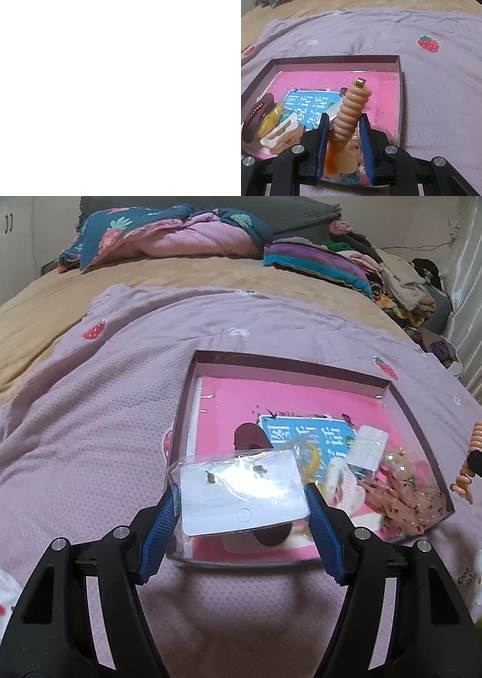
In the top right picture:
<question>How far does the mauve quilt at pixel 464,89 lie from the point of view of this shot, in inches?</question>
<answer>9.9 inches.</answer>
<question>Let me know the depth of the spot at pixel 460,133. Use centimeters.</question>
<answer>20.3 centimeters.</answer>
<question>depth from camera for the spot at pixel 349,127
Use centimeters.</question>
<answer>11.6 centimeters.</answer>
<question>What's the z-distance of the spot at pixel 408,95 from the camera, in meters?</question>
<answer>0.267 meters.</answer>
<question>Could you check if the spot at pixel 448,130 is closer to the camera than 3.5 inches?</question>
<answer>No.</answer>
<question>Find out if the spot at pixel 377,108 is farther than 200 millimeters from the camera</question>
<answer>Yes.</answer>
